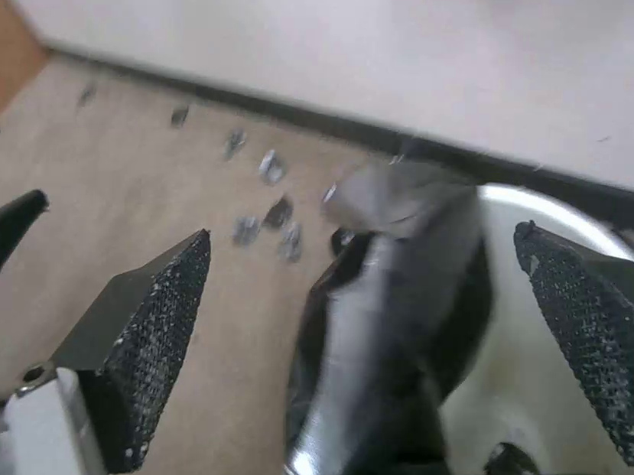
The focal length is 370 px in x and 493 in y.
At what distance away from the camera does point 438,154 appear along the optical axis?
636 millimetres

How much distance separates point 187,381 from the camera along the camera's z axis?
1.988ft

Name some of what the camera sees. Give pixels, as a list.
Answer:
- bag [391,315]

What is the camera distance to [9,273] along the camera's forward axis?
81.0 cm

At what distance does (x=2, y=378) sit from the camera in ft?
2.210

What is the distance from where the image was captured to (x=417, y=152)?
0.666 meters
